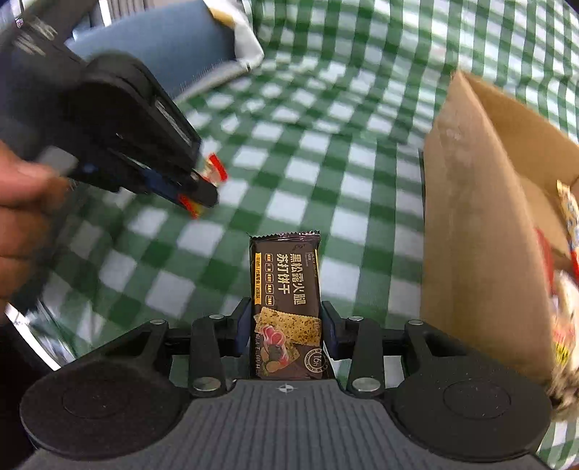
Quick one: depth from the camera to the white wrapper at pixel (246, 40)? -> The camera is 0.36 m from the white wrapper at pixel (246, 40).
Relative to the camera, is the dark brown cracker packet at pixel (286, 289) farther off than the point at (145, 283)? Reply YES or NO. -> NO
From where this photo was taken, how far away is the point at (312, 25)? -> The depth is 0.41 m.
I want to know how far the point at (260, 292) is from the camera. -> The depth is 0.13 m.
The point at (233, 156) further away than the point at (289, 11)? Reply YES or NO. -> NO
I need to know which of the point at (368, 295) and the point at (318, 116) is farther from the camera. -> The point at (318, 116).
